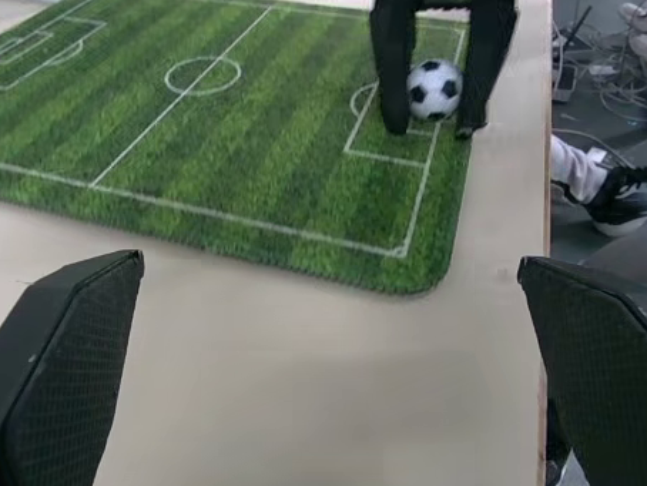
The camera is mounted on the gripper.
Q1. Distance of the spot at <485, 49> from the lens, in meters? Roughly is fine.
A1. Roughly 0.19 meters from the viewpoint.

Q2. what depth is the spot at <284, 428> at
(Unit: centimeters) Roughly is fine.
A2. Looks like 12 centimeters.

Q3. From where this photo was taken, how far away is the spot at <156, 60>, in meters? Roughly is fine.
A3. Roughly 0.25 meters.

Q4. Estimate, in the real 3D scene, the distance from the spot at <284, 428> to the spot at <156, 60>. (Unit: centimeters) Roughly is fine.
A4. That's roughly 19 centimeters.

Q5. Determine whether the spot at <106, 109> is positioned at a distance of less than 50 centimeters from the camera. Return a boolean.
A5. True

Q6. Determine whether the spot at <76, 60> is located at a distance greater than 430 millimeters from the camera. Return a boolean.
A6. False

